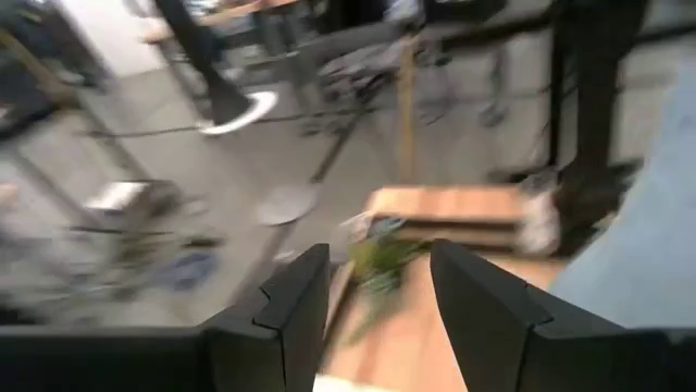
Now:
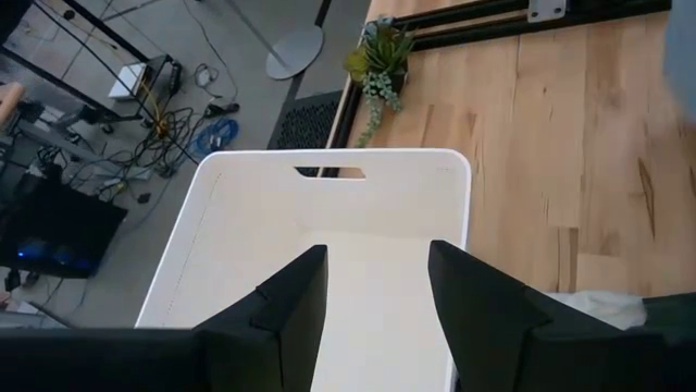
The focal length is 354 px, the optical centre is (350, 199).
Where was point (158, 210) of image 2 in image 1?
hidden
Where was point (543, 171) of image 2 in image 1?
out of view
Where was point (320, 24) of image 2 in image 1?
[318, 179]
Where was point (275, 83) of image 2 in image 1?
[260, 227]
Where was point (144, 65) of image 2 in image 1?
[146, 185]
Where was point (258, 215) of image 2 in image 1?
out of view
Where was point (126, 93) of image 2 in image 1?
[118, 207]
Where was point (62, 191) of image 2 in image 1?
out of view
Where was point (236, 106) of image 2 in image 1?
[219, 241]
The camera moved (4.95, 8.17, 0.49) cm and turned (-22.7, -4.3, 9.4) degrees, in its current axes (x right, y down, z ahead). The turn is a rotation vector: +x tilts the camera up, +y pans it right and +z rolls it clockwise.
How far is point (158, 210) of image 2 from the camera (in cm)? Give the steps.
Same point in image 1: hidden, so can't triangulate
Estimated depth ~ 210.1 cm
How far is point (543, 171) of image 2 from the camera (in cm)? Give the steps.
Same point in image 1: out of view, so can't triangulate
Estimated depth ~ 46.3 cm
